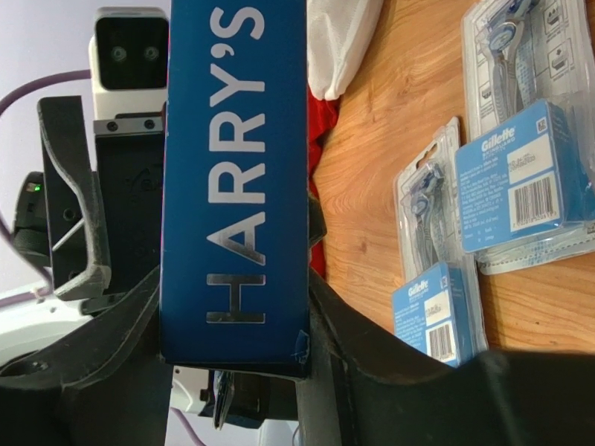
- Let's figure out how wide the barcode at pixel (532, 196) is. Report lengths in millimetres.
- Looks like 25 mm.
- What's the range from the camera to the red cloth at pixel (323, 109)? Report lengths in millimetres.
- It's about 661 mm away.
- I need the actual distance from the barcode at pixel (532, 196) to the dark-blue card razor pack at pixel (234, 241), not the on-screen one. Report lengths in millimetres.
- Estimated: 211 mm.
- Distance of the dark-blue card razor pack at pixel (234, 241) from the lens? Report lengths in millimetres.
- About 106 mm from the camera.
